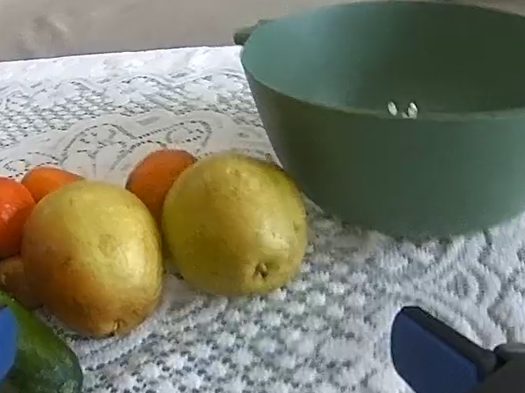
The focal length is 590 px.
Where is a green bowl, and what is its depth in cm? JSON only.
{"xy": [421, 134], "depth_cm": 22.0}
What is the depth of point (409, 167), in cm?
23.3
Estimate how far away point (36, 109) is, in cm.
51.3
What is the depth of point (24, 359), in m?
0.21
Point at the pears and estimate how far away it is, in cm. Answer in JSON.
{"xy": [234, 224], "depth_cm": 23.7}
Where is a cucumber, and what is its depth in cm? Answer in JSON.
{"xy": [40, 363], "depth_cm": 21.0}
